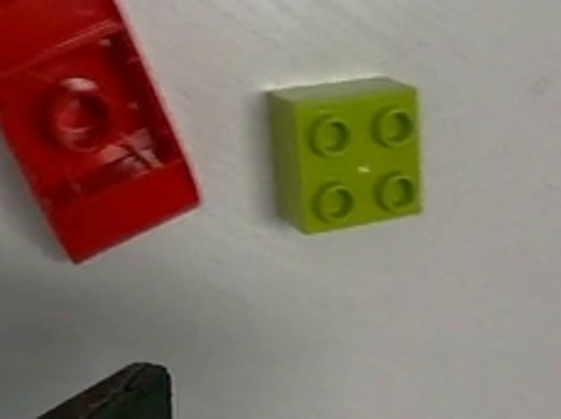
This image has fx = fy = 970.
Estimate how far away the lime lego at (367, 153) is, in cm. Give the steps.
Real span ≈ 3.6 cm
Edges: (272, 164), (421, 147)
Apparent span = √((421 − 272)² + (164 − 147)²) = 150 px
Distance = focal length × real span / apparent span = 970 × 3.6 / 150 = 23.3 cm
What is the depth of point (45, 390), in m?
0.23
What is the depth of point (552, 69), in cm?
26.6
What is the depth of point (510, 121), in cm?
26.5
